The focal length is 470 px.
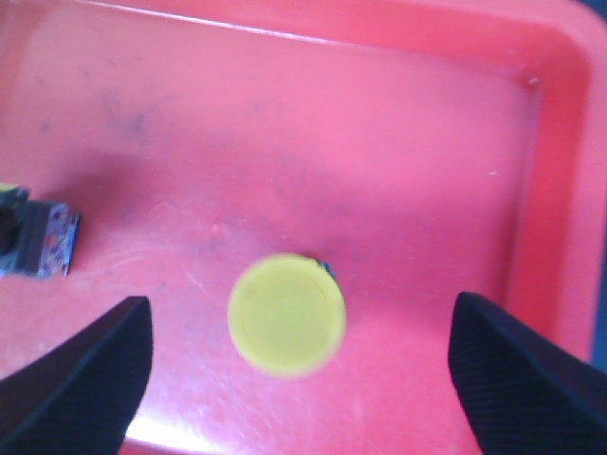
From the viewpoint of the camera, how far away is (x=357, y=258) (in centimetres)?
23.3

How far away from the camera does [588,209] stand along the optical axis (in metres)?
0.202

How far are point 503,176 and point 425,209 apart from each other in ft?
0.139

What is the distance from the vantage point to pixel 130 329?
0.096 m

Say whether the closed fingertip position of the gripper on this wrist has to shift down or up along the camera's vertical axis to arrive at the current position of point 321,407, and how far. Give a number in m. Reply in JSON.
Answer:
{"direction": "down", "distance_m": 0.062}

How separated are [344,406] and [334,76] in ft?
0.548

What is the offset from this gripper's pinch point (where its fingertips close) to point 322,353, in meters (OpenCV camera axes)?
(0.006, 0.015, 0.029)

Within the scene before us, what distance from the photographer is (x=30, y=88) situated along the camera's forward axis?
0.860ft

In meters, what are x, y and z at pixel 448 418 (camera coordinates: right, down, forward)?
(0.068, 0.096, 0.220)

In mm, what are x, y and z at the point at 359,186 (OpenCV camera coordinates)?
(30, -13, 240)

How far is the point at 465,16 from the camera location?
22.6cm

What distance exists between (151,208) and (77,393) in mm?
177

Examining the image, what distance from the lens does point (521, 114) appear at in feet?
0.793

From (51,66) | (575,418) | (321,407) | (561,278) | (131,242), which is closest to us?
(575,418)

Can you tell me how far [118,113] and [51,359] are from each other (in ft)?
0.646

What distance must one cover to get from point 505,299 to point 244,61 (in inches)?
7.14

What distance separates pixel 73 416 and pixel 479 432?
7.7 centimetres

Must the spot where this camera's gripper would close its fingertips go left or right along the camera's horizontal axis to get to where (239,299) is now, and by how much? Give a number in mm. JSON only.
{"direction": "left", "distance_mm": 21}

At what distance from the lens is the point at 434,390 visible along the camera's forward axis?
0.722 feet

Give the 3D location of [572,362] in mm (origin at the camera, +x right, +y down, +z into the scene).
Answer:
(49, 28, 86)

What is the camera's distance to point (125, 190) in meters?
0.247

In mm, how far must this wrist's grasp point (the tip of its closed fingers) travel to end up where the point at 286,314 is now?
32

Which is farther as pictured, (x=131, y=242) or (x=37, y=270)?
(x=131, y=242)

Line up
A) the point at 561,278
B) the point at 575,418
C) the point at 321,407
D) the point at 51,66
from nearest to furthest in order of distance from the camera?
the point at 575,418, the point at 561,278, the point at 321,407, the point at 51,66

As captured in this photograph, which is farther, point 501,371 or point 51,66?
point 51,66

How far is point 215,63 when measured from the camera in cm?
25.7
